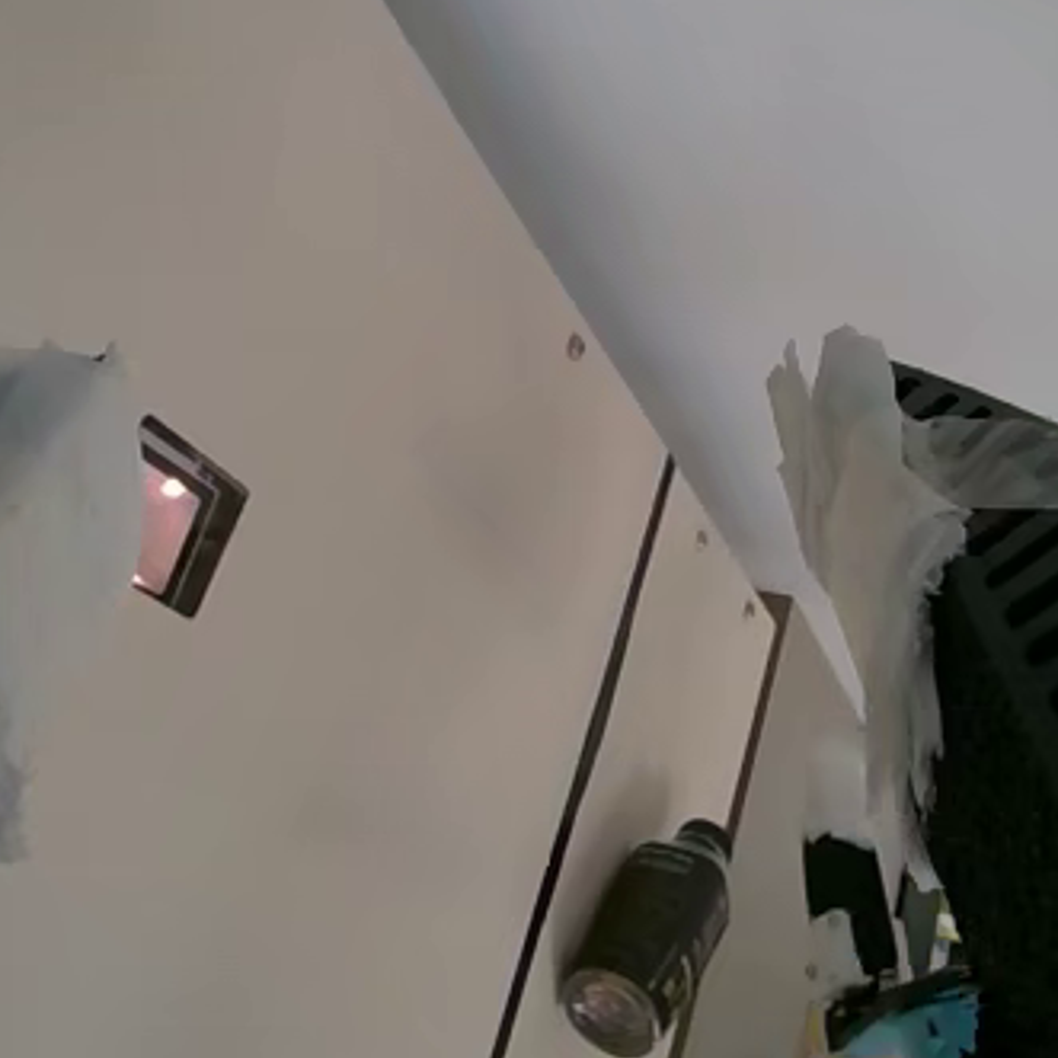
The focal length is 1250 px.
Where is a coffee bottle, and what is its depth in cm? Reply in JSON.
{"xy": [653, 944], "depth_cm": 74.8}
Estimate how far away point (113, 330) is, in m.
0.40
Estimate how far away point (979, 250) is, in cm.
59.4
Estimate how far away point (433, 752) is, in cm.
60.7
